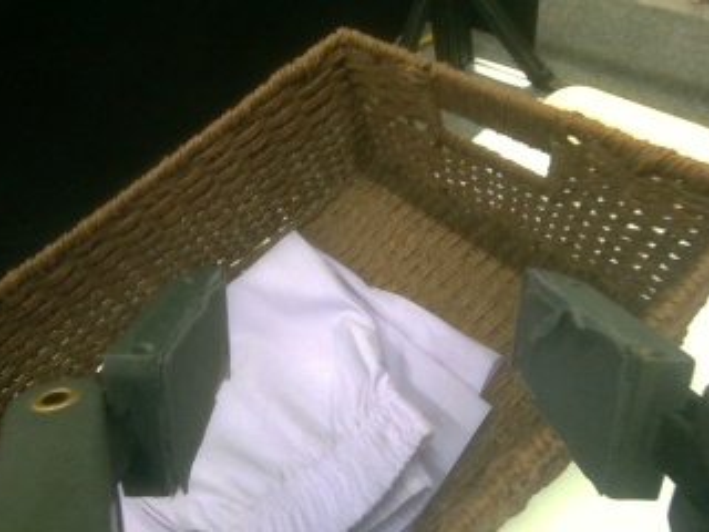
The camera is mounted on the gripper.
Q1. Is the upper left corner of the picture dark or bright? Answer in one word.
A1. Dark

Q2. How far from the camera would you say the surface at 158,251 is? Tell me briefly.
A2. Around 12.7 in.

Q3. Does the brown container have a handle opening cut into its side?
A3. Yes, there is a handle opening in one of its sides.

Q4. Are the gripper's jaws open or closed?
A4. The gripper's jaws are open, with a wide gap between them.

Q5. From this vantage point, how far off is the basket at 543,187? Answer in a sentence.
A5. That's 10.8 in.

Q6. For the log: distance between the surface at 574,34 and the garment at 322,408? Answer in a sentence.
A6. It's about 60.9 in.

